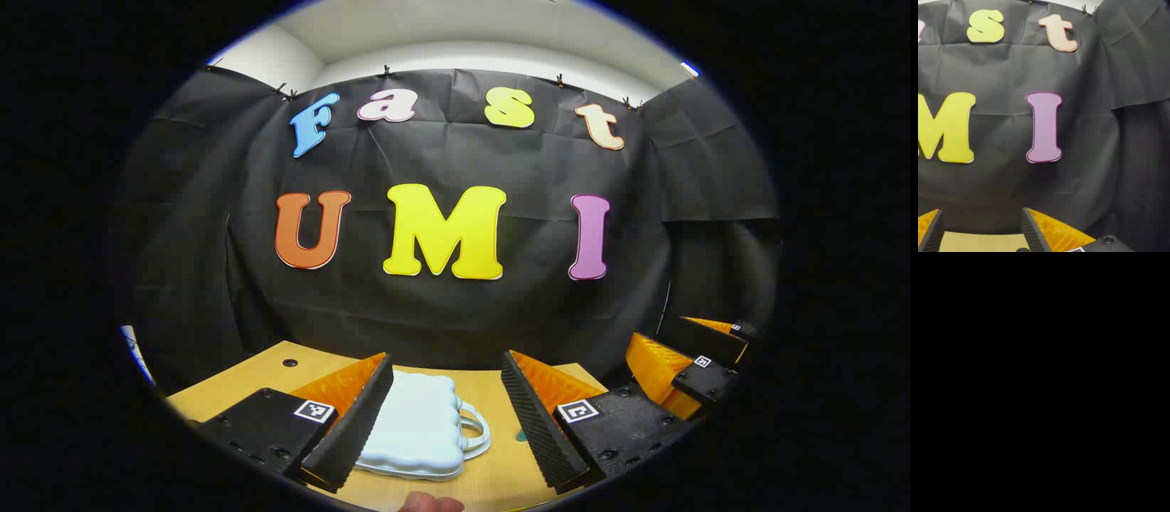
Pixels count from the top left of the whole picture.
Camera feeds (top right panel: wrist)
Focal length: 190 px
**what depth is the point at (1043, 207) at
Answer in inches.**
29.8in

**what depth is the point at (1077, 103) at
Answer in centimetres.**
81.9cm

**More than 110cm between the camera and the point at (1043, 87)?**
no

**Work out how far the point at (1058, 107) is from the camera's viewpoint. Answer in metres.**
0.791m

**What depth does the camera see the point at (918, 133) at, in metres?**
0.653m

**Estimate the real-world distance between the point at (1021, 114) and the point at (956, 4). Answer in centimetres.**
73.6cm

